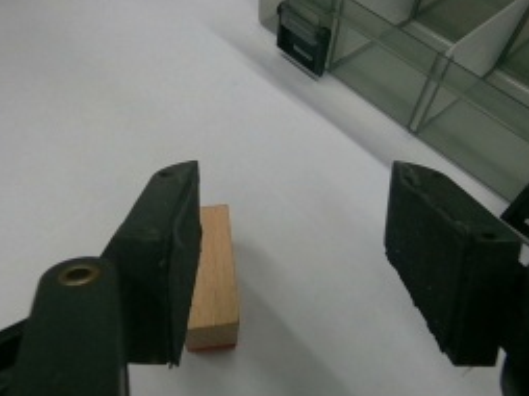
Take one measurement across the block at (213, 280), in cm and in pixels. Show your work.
Physical span ≈ 4.1 cm
Endpoints: (213, 205), (213, 349)
Apparent span = 349 − 205 = 144 px
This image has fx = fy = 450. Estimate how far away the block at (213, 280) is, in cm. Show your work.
Depth = focal length × physical span / apparent span = 450 × 4.1 / 144 = 12.8 cm
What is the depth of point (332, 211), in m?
0.164
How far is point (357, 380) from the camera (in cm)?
13.0
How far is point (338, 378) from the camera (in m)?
0.130
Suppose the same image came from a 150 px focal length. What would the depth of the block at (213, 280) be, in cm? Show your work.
Depth = focal length × physical span / apparent span = 150 × 4.1 / 144 = 4.3 cm
